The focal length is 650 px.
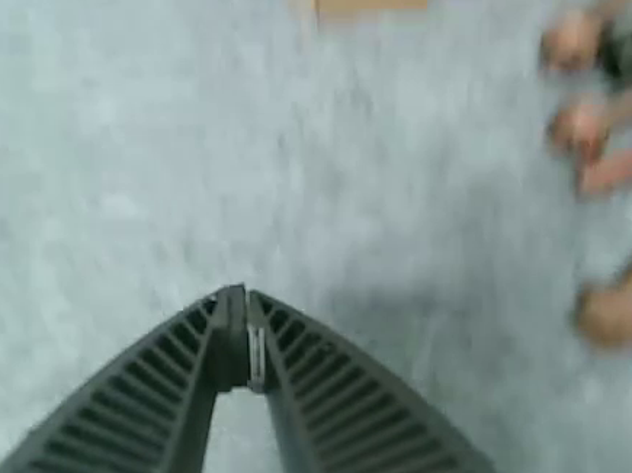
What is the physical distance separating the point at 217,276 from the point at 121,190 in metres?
0.049

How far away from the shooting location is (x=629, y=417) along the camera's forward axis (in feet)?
0.627

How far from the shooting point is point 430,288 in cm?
20.8

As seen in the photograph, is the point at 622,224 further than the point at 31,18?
No

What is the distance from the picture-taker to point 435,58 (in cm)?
24.5

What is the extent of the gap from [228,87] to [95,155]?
5.6 cm

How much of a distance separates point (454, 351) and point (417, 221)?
0.143 ft

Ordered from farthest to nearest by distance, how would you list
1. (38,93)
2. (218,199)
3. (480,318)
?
(38,93)
(218,199)
(480,318)

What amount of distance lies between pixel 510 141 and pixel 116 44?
0.511 feet

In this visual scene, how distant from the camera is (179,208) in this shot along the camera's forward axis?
0.224 meters

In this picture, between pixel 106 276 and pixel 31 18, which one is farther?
pixel 31 18

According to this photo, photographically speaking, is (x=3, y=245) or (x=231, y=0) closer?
(x=3, y=245)

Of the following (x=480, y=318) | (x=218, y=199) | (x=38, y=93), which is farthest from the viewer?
(x=38, y=93)

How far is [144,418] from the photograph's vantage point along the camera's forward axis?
0.095 meters

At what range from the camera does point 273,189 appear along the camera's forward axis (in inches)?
8.87

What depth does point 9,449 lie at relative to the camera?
0.195m

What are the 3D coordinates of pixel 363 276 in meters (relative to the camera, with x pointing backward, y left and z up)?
(-0.211, -0.015, -0.013)

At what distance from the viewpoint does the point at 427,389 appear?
19.6 centimetres

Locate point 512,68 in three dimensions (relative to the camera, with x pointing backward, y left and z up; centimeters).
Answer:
(-24.0, -7.2, 6.1)

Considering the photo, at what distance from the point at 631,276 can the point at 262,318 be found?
125 mm

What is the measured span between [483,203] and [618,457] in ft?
0.269

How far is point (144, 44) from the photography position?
0.837ft

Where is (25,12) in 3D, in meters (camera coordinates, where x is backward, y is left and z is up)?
(-0.266, 0.122, 0.094)
